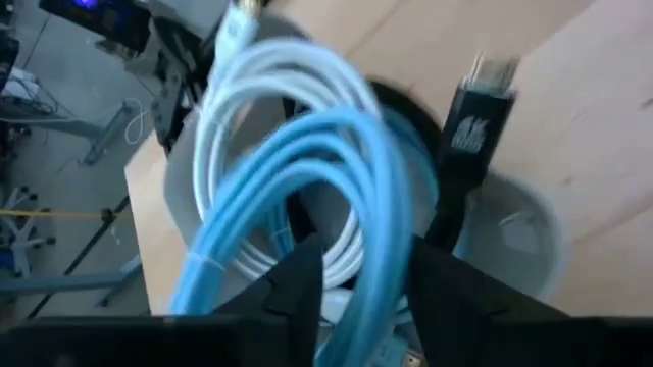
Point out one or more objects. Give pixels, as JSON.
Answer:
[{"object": "light blue cable coil", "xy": [307, 194]}]

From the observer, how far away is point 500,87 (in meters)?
0.120

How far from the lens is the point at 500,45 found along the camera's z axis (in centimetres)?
18.6

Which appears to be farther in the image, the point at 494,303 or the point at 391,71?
the point at 391,71

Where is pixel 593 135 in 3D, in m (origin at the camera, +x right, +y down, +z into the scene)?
(0.126, -0.025, 0.156)

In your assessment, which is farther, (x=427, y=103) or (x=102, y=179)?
(x=102, y=179)

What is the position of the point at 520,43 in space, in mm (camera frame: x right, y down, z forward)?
(105, -79, 180)

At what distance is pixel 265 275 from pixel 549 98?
0.172 metres

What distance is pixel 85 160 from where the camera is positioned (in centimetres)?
273.5

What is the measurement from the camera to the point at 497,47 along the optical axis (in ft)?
0.614

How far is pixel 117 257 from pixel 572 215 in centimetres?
268.0

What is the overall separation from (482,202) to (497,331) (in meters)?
0.142

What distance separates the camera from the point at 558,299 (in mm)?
158

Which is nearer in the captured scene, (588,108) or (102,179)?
(588,108)

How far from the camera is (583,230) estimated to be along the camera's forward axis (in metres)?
0.155

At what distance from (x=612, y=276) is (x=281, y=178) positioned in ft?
0.507

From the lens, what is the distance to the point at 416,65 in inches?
8.52

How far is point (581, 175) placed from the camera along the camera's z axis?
15.8cm
